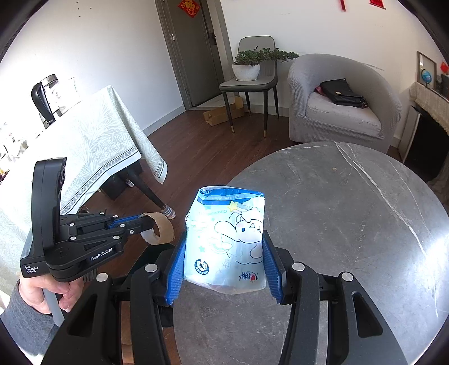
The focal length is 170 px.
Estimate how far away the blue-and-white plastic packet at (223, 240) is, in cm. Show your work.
Physical size ≈ 4.9 cm
Opposite edges: (186, 240), (261, 240)
Apparent size = 261 - 186 = 75 px
Depth = focal length × physical size / apparent size = 170 × 4.9 / 75 = 11.1 cm
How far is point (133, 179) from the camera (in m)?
0.681
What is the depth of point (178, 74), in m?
1.825
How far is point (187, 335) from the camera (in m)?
0.121
